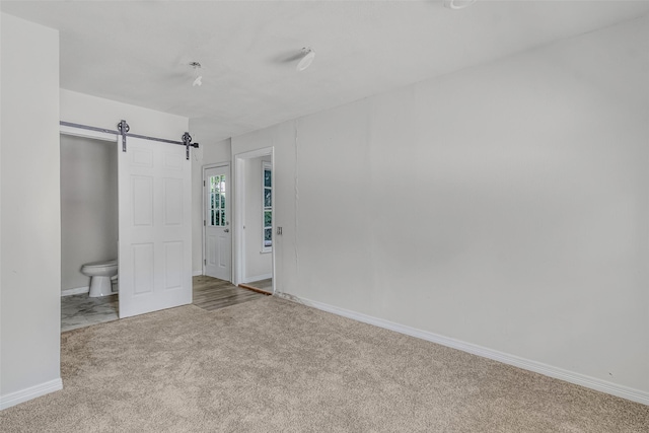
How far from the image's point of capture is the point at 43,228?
216 cm

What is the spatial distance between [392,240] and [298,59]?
6.08 feet

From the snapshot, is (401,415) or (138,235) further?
(138,235)

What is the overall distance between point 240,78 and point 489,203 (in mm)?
2382

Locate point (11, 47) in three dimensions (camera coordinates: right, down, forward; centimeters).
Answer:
(-192, -104, 206)

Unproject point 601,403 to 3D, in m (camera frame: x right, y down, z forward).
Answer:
(1.72, 1.16, 2.09)

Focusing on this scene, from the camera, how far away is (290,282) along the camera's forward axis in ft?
14.5

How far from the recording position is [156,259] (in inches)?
154

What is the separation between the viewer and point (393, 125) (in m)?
3.31

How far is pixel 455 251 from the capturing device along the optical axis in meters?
2.89

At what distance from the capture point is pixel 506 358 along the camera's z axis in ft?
8.55

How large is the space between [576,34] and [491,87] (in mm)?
589

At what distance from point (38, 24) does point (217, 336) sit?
269cm

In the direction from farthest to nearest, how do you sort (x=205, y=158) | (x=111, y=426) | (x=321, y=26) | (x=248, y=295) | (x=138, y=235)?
(x=205, y=158), (x=248, y=295), (x=138, y=235), (x=321, y=26), (x=111, y=426)

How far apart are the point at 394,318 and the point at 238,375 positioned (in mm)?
1601

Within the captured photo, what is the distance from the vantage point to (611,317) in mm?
2180

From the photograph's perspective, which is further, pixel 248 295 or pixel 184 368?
pixel 248 295

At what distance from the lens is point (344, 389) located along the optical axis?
222 cm

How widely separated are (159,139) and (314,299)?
2.64m

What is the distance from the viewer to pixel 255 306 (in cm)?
413

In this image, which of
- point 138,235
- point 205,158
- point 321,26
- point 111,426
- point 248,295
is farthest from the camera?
point 205,158

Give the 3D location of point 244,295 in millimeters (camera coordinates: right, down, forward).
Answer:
(-1112, 1105, 4699)

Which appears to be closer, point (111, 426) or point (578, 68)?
point (111, 426)
